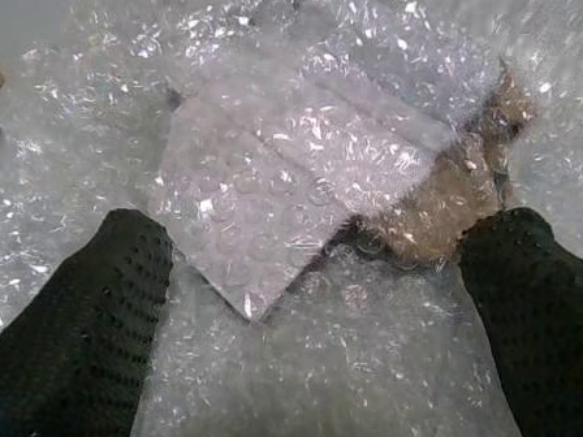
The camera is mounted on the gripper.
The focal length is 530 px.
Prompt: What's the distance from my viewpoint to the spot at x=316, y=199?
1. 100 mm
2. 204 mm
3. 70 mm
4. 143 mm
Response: 1

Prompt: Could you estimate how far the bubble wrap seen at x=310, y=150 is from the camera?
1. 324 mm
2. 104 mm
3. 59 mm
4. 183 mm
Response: 2

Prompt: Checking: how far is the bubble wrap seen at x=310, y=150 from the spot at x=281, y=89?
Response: 17 mm.

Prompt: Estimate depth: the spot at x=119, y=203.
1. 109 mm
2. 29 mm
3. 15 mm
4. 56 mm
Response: 1

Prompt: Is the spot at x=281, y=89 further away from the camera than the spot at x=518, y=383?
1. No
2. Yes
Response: 2

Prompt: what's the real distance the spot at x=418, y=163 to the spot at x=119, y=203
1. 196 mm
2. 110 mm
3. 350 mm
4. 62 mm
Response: 4

